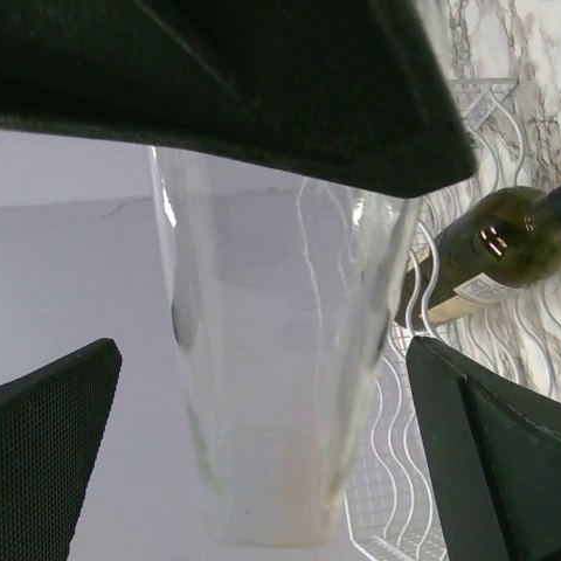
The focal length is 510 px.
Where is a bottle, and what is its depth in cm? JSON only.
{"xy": [504, 246], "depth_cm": 34.7}
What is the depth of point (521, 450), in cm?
8.1
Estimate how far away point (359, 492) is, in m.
0.653
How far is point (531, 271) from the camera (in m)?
0.349
